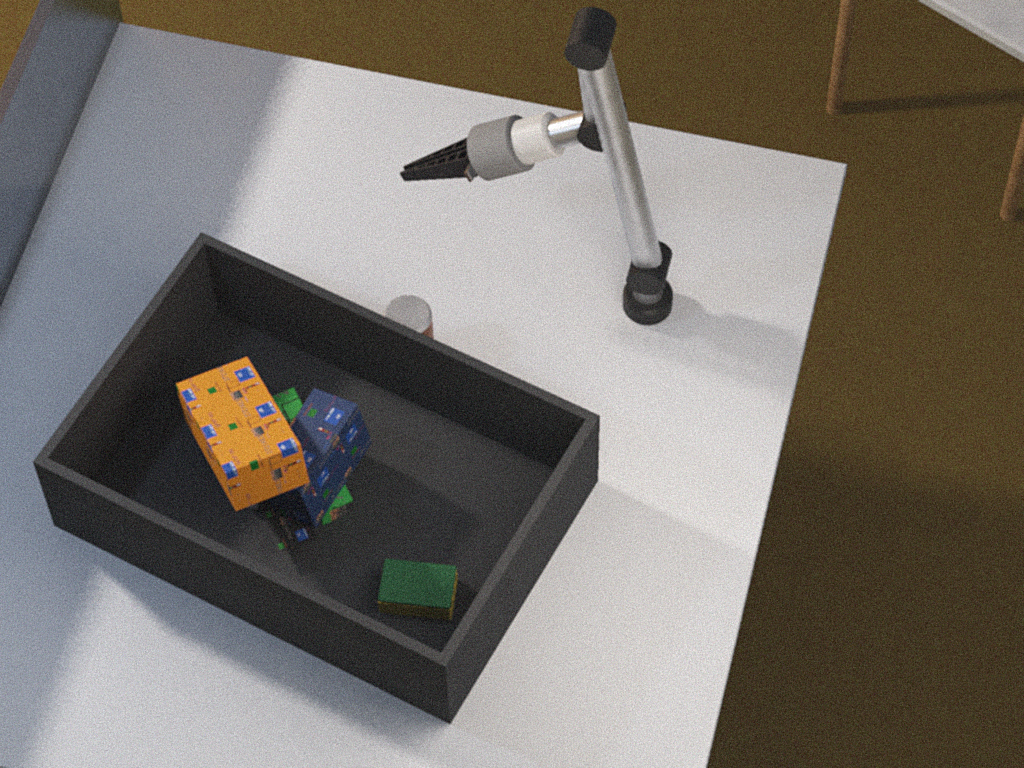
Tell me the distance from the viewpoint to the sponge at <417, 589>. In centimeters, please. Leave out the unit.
347
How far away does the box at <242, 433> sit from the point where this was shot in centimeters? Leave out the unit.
344
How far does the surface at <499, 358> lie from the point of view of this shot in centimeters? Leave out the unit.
370
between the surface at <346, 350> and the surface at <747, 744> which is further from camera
surface at <747, 744>
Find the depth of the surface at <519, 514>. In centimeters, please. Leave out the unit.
357
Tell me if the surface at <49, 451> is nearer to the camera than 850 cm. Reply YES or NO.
YES
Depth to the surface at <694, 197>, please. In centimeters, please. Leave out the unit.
383
